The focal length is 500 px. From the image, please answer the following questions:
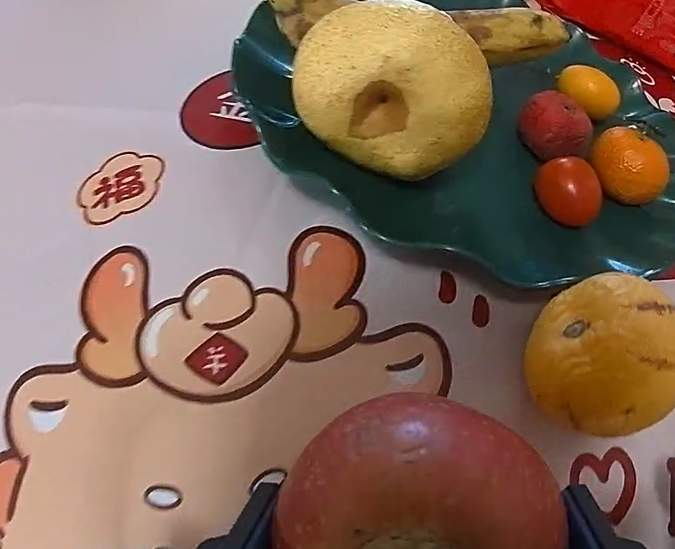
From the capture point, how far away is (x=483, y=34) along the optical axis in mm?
213

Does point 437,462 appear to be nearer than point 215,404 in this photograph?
Yes

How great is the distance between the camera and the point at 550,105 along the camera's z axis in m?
0.20

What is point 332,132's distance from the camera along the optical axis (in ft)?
0.56

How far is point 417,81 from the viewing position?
5.83 inches

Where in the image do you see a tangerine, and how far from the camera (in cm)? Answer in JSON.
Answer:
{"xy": [630, 164], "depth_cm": 19.3}

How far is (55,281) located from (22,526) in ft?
0.28

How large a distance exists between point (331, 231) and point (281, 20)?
9.9cm

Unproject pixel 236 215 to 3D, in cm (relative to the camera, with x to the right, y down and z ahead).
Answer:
(-3.8, -2.3, 18.2)

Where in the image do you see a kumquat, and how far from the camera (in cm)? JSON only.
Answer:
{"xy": [588, 89], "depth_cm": 22.9}

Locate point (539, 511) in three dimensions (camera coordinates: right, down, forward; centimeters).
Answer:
(3.8, 4.4, 7.9)

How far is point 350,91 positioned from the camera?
154 mm

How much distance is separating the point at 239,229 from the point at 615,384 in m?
0.14

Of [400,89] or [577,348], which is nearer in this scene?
[577,348]

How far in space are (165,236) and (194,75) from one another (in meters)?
0.10

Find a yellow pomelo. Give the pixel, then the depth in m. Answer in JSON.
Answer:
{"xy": [389, 89], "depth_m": 0.153}

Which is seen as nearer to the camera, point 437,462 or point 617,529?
point 437,462

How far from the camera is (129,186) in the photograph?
186mm

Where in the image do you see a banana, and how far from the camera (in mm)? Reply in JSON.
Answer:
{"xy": [514, 31], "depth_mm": 212}

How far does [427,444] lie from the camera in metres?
0.08

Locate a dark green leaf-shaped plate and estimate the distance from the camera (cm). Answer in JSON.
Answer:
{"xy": [459, 225], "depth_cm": 18.2}

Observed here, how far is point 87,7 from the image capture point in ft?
0.90

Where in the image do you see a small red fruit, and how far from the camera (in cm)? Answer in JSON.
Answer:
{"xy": [556, 124], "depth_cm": 19.4}
